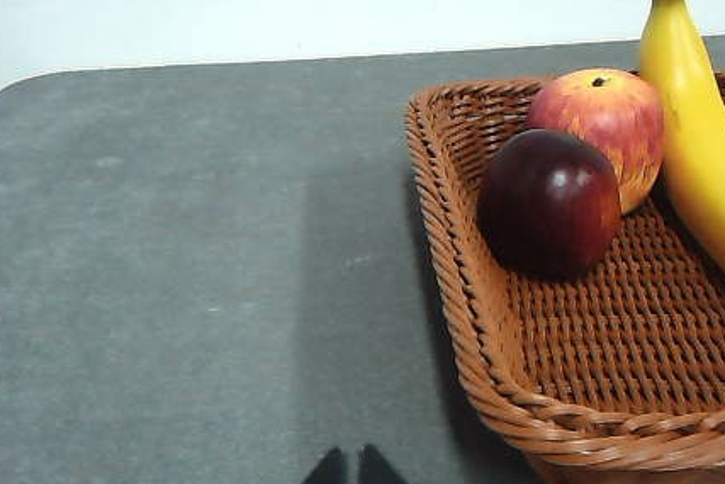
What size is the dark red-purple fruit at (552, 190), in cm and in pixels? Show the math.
Real size ≈ 6.4 cm
Endpoints: (535, 274), (565, 133)
Size in the image = sqrt((565 - 535)^2 + (274 - 133)^2) = 144 px
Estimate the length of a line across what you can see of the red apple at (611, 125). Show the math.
Real size ≈ 6.6 cm
Endpoints: (559, 78), (658, 169)
Size in the image = sqrt((658 - 559)^2 + (169 - 78)^2) = 134 px
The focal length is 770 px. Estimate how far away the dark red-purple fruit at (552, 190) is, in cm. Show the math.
Depth = focal length * real size / size in the image = 770 * 6.4 / 144 = 34.2 cm
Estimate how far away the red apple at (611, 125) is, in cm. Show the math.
Depth = focal length * real size / size in the image = 770 * 6.6 / 134 = 37.9 cm
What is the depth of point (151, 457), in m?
0.290
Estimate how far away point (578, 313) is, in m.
0.336
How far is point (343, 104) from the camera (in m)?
0.604
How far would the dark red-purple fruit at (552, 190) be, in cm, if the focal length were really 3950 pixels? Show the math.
Depth = focal length * real size / size in the image = 3950 * 6.4 / 144 = 175.6 cm
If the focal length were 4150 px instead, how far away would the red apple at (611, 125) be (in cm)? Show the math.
Depth = focal length * real size / size in the image = 4150 * 6.6 / 134 = 204.4 cm
